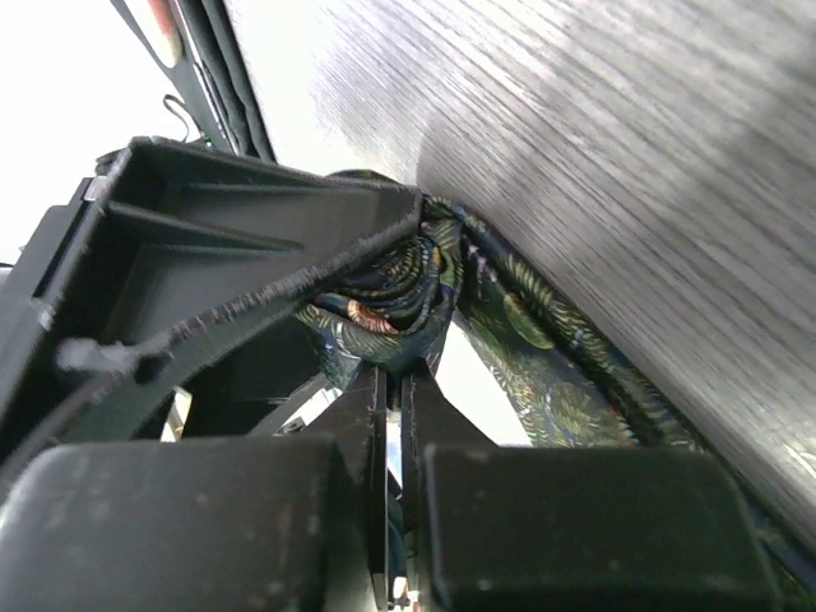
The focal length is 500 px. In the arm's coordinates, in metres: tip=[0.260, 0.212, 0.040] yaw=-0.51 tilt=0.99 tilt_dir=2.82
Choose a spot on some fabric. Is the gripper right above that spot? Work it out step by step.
Fabric: pixel (576, 394)
Going straight down, the gripper lands at: (469, 324)
Offset right in the image ≈ 0.039 m
Offset up in the image ≈ 0.023 m, ignoring height (the point only appears below the landing spot because of the viewpoint)
Image right, in the arm's axes = (cos(yaw), sin(yaw)) = (cos(-0.51), sin(-0.51)) = (0.873, -0.488)
Image up, in the arm's axes = (-sin(yaw), cos(yaw)) = (0.488, 0.873)
Move = offset right * image right + offset up * image up = 0.039 * (0.873, -0.488) + 0.023 * (0.488, 0.873) = (0.045, 0.001) m
New position = tip + move = (0.260, 0.212) + (0.045, 0.001) = (0.305, 0.213) m
Length of the move = sqrt(0.045^2 + 0.001^2) = 0.045 m
Lined up (within 0.02 m)? 0.045 >= 0.02, so no
